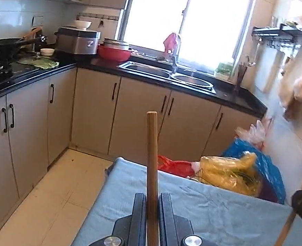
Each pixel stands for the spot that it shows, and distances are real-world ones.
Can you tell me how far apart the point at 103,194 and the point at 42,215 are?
0.906m

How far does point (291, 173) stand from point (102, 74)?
1.365 meters

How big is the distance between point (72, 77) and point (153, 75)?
1.959 feet

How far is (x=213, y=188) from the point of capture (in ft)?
2.020

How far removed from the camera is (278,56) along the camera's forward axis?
1309mm

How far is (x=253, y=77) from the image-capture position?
1.754 meters

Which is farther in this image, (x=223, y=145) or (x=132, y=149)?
(x=132, y=149)

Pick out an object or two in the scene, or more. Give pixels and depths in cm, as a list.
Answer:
- chopstick (152, 189): 11.3 cm

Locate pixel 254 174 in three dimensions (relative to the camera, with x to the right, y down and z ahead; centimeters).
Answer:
(52.9, 25.7, 97.6)

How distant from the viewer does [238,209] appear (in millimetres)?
554

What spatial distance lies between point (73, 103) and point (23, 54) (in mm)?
590

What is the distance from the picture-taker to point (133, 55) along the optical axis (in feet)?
6.416

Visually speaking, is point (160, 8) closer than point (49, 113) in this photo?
No

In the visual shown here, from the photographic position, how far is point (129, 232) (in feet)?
0.264

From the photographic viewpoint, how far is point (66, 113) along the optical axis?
1.550 m

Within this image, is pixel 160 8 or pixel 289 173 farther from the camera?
pixel 160 8

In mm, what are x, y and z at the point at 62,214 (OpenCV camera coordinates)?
(-553, 555, 1149)

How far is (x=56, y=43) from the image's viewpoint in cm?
144.9
